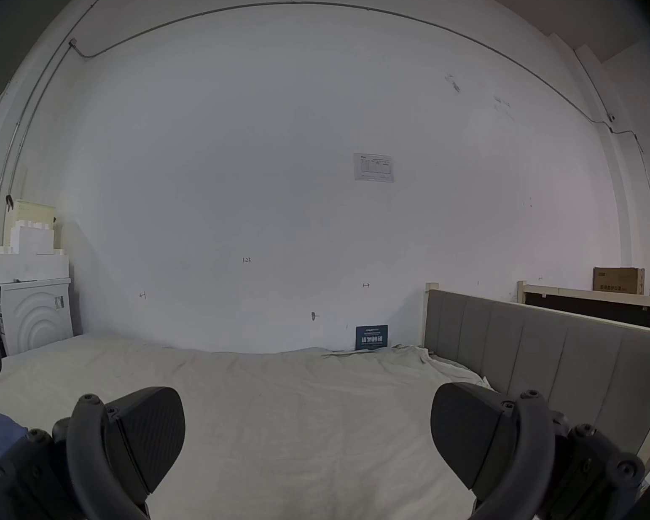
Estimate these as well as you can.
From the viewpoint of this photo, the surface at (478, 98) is 1.3 metres away.
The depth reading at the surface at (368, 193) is 1.2 metres.
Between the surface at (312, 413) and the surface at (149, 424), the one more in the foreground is the surface at (149, 424).
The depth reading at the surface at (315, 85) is 1.2 metres.
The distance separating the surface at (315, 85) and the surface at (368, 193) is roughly 0.8 metres.
